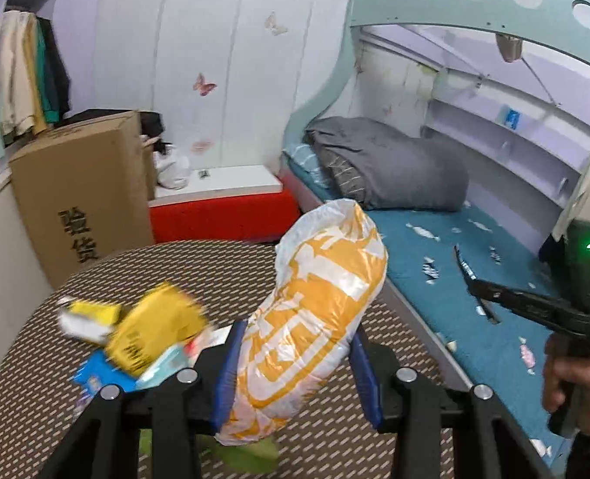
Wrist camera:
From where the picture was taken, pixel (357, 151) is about 121.1 centimetres away.
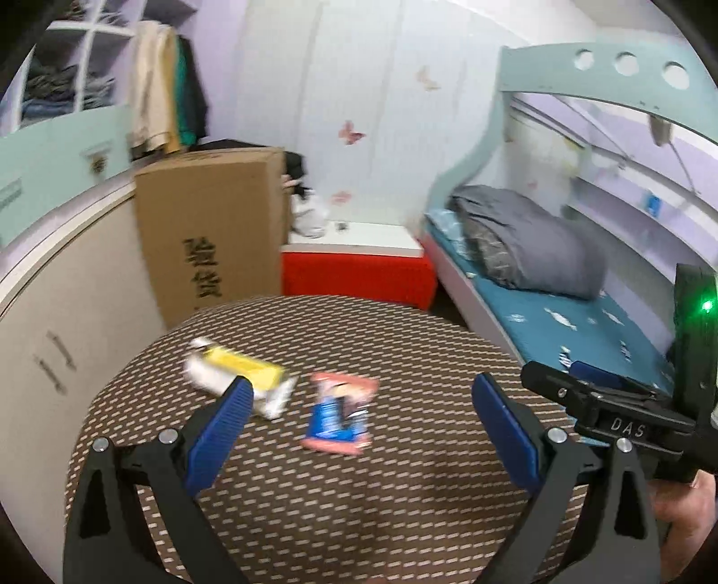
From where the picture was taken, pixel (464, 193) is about 138.4 centimetres away.
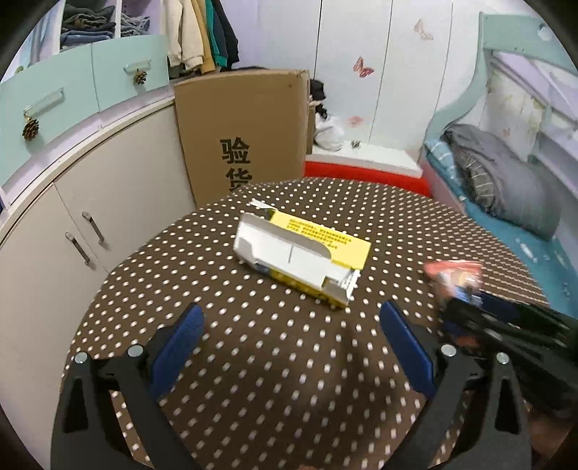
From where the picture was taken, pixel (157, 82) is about 56.0 centimetres away.
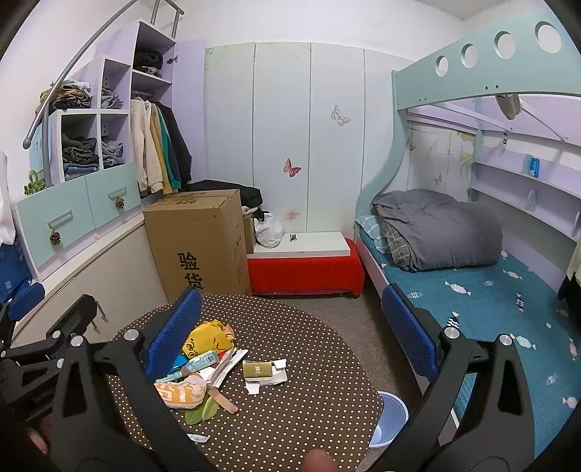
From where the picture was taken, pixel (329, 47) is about 125.1 centimetres away.
